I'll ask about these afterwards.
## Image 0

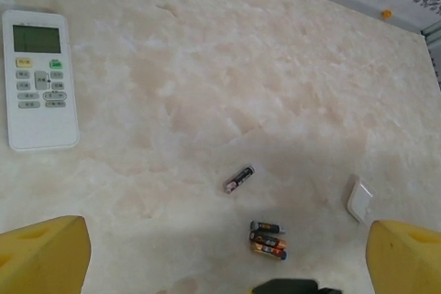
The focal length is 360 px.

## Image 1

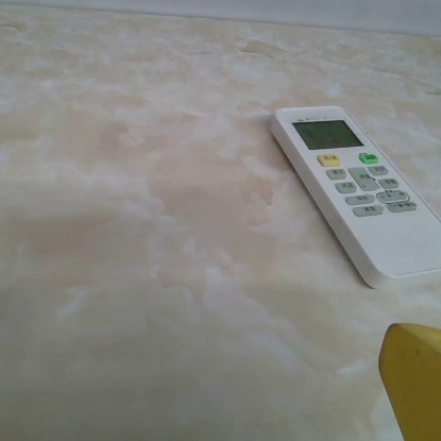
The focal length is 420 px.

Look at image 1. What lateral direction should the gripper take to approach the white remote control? right
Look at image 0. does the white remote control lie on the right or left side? left
